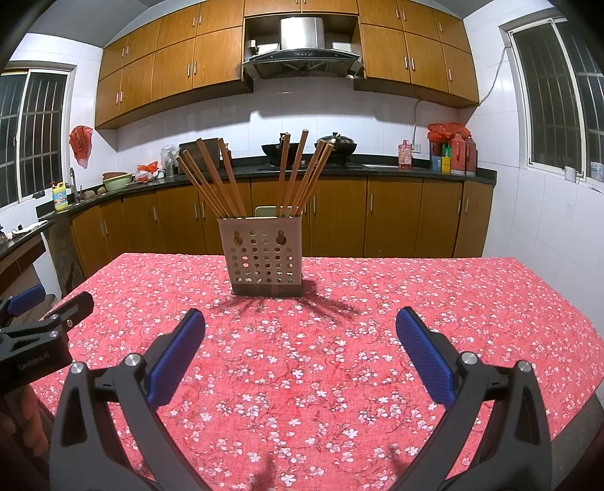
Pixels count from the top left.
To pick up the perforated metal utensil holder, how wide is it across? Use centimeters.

12.6

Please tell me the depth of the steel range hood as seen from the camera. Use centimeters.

119.7

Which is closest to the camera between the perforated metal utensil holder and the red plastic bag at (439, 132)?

perforated metal utensil holder

